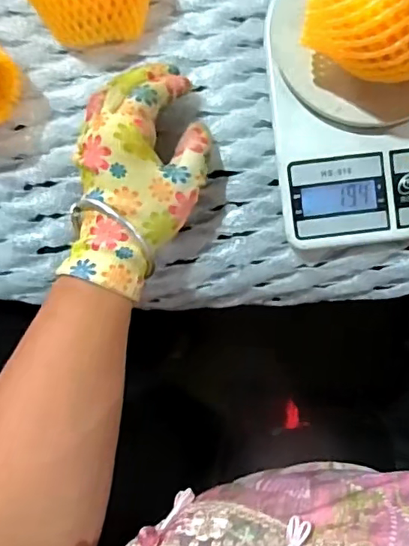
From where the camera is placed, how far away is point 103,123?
35.1cm

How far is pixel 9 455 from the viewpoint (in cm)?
31.4

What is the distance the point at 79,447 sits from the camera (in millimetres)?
322

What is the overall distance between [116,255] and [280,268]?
0.388 feet

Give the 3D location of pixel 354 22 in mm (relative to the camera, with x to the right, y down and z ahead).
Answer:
(89, -146, 291)

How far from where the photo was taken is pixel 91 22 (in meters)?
0.380

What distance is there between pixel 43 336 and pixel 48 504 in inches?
3.70

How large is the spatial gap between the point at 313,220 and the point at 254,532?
0.201 metres

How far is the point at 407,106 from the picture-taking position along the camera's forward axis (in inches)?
13.34

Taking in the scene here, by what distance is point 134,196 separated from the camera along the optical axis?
34.6 cm

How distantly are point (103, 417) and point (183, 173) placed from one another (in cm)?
16.1

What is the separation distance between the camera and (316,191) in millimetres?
361

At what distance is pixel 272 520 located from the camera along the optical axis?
26.7 cm

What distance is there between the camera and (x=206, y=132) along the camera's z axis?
14.41 inches

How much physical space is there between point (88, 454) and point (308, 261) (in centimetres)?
19.2

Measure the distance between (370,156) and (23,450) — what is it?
0.283 m

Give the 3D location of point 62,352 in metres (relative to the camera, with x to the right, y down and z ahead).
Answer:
(-0.079, 0.047, 0.331)

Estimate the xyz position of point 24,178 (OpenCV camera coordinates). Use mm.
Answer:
(-126, -70, 415)
